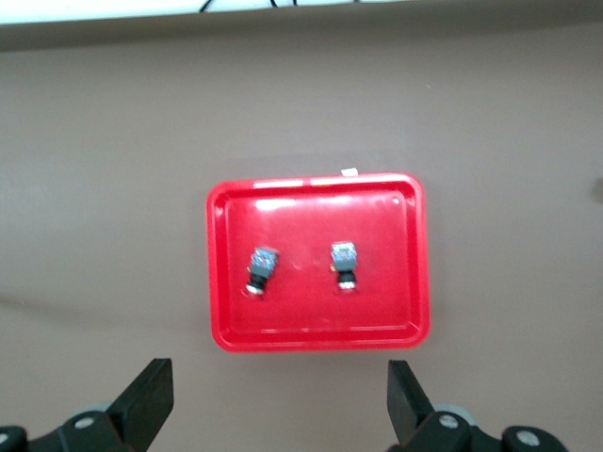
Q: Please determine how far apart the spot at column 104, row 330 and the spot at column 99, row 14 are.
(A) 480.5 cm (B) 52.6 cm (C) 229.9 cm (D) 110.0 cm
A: (B)
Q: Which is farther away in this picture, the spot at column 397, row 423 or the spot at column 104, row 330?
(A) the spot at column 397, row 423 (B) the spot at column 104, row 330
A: (B)
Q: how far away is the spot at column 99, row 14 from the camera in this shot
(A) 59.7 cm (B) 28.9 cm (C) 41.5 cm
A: (A)
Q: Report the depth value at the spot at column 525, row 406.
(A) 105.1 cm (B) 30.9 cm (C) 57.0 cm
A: (C)
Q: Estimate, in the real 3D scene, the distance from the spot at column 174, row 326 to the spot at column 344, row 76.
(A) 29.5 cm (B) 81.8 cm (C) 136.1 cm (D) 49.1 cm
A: (D)
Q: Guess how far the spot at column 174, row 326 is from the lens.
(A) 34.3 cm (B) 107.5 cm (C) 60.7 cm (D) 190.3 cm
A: (C)
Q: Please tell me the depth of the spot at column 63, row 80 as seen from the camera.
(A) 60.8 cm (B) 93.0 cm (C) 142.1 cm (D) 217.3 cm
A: (A)
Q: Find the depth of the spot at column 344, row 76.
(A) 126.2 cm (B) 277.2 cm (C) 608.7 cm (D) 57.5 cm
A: (D)
